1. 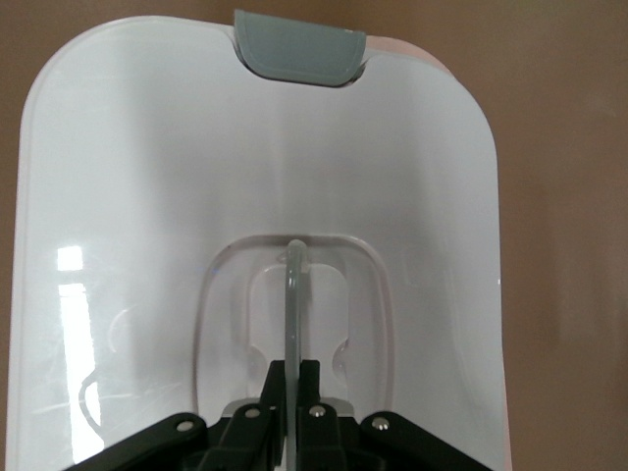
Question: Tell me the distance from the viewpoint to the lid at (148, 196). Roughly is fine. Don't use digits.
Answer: nineteen centimetres

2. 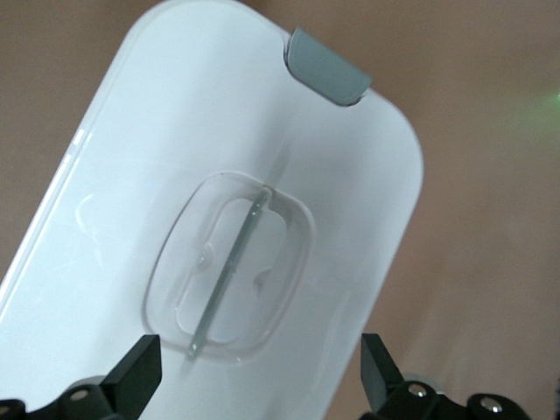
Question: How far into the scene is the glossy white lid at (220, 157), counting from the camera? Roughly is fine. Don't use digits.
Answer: twenty-three centimetres

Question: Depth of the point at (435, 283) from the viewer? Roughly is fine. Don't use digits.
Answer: forty-eight centimetres

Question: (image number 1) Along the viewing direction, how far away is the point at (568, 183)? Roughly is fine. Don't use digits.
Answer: forty-three centimetres

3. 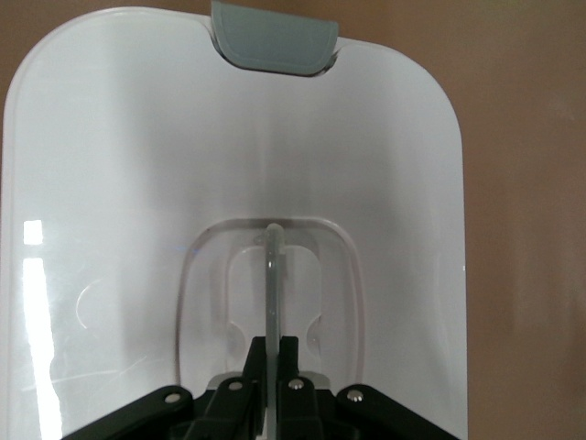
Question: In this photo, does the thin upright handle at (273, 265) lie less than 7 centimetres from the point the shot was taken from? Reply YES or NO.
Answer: NO

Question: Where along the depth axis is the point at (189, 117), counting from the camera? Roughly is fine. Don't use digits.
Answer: nineteen centimetres

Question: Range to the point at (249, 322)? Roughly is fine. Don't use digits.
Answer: twenty centimetres

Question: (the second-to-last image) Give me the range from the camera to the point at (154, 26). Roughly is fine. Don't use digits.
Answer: twenty centimetres

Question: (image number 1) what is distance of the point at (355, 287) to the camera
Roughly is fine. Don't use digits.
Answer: twenty-two centimetres

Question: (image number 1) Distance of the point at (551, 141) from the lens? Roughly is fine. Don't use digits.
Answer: forty-three centimetres

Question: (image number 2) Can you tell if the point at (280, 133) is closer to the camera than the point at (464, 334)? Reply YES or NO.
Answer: YES

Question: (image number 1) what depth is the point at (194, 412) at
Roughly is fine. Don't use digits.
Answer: nineteen centimetres

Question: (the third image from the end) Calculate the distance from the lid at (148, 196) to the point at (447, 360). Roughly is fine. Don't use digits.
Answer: eighteen centimetres

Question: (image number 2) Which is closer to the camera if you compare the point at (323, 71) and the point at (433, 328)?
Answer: the point at (323, 71)

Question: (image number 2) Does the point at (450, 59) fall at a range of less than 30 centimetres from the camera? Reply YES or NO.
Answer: NO

